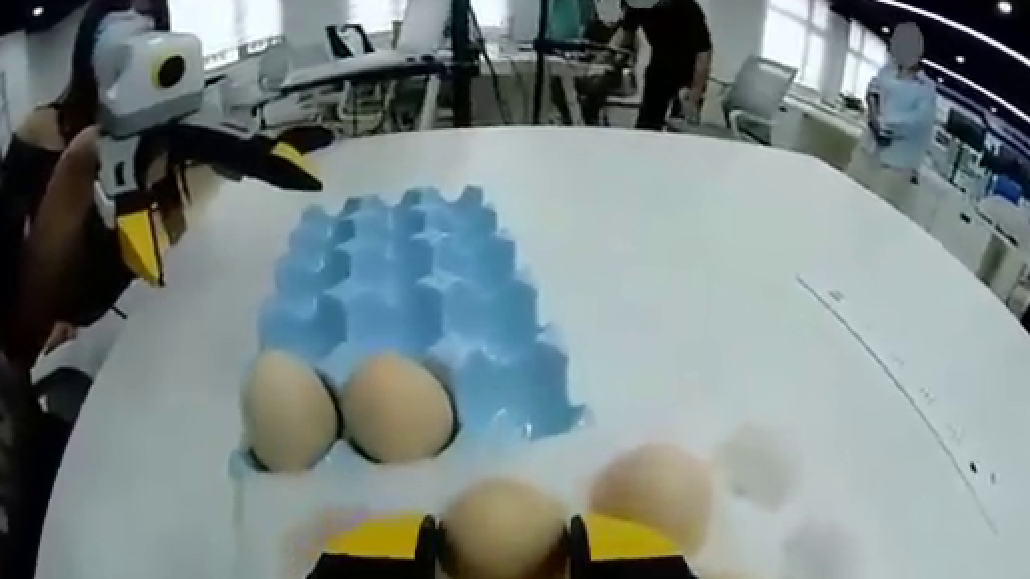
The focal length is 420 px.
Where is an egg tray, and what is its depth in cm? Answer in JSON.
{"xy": [488, 342], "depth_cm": 19.6}
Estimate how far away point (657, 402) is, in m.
0.205
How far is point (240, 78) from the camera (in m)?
2.976
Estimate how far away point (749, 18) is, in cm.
289.3
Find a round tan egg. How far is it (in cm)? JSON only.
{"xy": [400, 412], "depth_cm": 14.1}
